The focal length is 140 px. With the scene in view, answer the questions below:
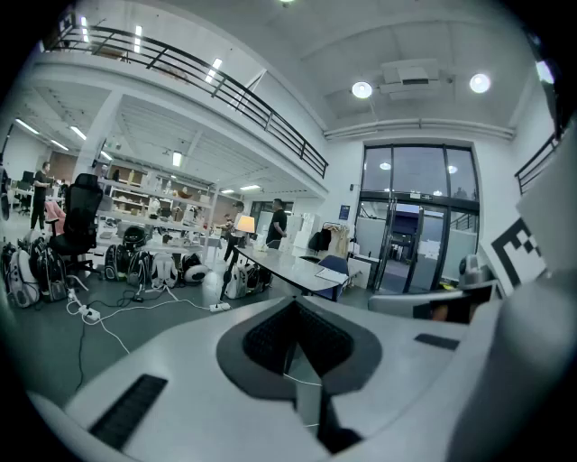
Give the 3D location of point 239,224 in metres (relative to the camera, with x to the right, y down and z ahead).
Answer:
(-0.545, -0.080, 1.427)

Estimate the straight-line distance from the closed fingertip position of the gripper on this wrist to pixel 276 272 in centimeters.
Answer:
87.1

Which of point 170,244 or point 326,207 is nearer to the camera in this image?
point 170,244

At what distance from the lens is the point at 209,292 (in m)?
1.60

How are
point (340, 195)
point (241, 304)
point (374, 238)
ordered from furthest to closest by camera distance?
point (340, 195) > point (374, 238) > point (241, 304)

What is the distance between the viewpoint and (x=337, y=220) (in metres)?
4.09

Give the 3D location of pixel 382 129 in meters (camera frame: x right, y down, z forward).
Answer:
(2.861, -3.157, 3.164)

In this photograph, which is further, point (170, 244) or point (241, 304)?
point (170, 244)

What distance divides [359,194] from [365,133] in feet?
6.58

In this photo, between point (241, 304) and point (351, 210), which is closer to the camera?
point (241, 304)

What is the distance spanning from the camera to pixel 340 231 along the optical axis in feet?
12.60

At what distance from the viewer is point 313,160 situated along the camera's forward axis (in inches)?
159.44

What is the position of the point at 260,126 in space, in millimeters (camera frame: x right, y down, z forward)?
(-647, -2280, 2519)

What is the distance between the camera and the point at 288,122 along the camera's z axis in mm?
3053

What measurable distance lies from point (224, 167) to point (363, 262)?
490.3 cm

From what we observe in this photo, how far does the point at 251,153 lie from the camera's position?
244.9 cm

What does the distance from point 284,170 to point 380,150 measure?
3.49 m

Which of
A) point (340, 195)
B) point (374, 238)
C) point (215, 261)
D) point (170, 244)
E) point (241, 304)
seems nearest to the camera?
point (241, 304)

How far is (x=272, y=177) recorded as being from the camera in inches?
168.74

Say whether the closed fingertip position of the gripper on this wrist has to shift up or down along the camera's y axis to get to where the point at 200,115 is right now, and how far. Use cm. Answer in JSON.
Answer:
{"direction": "up", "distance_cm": 184.9}

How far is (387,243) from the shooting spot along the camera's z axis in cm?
294.9

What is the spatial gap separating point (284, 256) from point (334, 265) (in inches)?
27.79

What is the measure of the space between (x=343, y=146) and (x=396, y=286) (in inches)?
187.02

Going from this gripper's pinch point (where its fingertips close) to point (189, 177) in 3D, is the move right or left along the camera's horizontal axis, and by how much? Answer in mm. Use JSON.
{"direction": "left", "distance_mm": 1747}

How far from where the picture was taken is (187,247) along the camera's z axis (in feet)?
6.67

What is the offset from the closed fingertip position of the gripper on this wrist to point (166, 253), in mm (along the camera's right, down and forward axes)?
(-1565, 218, 1265)

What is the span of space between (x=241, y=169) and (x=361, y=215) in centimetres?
400.2
